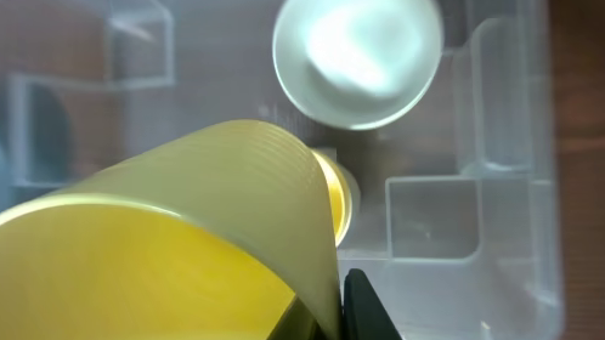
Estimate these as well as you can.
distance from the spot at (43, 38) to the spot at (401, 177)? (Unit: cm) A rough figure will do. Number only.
32
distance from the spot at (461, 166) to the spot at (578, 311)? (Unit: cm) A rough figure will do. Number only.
14
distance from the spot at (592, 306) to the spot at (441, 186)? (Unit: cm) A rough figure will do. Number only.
14
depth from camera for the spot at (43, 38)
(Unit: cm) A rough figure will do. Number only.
34
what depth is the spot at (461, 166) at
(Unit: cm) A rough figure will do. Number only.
32
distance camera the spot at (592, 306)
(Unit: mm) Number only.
288
